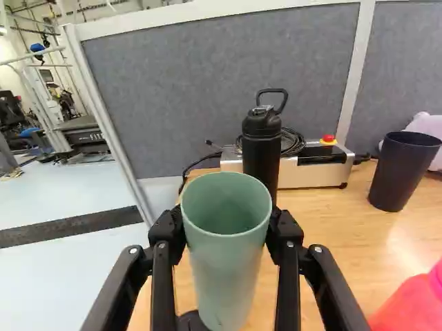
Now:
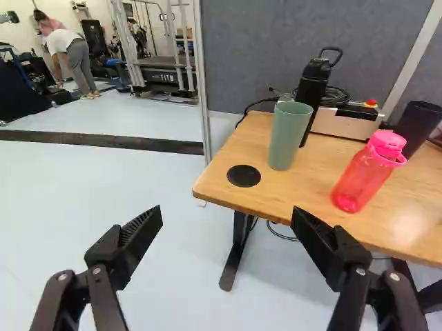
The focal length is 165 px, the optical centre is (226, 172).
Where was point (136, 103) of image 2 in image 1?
[63, 172]
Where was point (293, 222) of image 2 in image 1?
moved
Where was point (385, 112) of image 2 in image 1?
[339, 140]
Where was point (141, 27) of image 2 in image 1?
[65, 89]
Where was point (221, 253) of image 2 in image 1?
out of view
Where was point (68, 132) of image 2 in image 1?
out of view
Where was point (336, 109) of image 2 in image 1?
[297, 158]
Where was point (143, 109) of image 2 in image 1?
[72, 178]
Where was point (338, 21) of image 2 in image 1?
[262, 57]
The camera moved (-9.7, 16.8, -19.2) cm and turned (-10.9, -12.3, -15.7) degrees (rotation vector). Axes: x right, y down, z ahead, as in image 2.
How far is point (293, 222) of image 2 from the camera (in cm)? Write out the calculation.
In image 1: it moved, so can't triangulate
Depth ~ 18.1 cm
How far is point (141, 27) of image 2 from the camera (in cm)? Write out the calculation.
In image 1: (65, 89)
Lens distortion: too large to triangulate
Depth ~ 565.1 cm
